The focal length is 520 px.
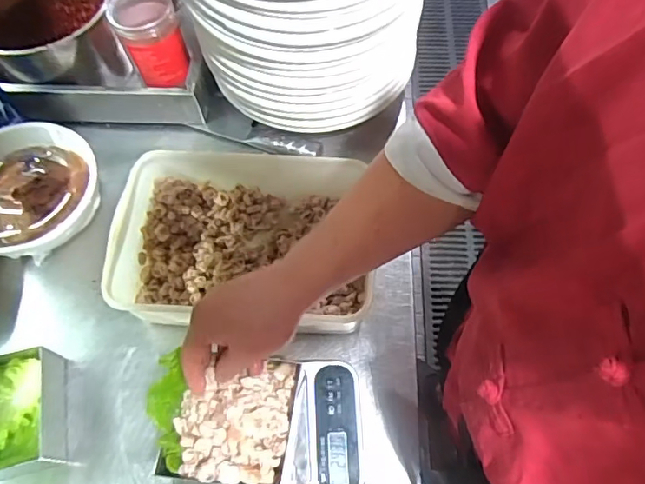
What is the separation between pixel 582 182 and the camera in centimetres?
28.0

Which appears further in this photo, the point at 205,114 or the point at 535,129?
the point at 205,114

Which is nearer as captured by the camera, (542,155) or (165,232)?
(542,155)

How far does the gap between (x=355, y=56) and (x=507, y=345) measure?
46.7cm

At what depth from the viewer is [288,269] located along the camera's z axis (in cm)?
42.1

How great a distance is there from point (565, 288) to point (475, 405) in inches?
4.94

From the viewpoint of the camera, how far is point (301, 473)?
21.08 inches

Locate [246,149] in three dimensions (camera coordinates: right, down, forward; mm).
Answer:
(-108, -131, 751)

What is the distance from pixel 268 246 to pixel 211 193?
10.8 centimetres

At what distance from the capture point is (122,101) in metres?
0.786

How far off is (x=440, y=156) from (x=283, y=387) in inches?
11.39

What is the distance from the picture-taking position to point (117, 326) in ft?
2.155

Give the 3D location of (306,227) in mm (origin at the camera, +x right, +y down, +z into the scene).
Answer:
(-19, -19, 685)

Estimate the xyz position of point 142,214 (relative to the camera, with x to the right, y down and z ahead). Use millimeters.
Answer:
(-226, -35, 673)

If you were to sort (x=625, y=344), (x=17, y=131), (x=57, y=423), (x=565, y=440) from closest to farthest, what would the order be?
(x=625, y=344), (x=565, y=440), (x=57, y=423), (x=17, y=131)

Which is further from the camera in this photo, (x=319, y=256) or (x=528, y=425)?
(x=319, y=256)

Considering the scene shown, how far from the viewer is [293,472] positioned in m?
0.535

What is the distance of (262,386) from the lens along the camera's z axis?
51.1 centimetres

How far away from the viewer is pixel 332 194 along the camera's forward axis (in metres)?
0.691

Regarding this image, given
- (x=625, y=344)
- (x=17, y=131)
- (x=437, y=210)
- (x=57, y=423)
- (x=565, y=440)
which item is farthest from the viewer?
(x=17, y=131)

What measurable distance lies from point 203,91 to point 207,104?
0.021 meters

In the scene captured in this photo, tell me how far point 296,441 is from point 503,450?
260 mm

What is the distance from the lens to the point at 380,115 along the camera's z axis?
0.736m
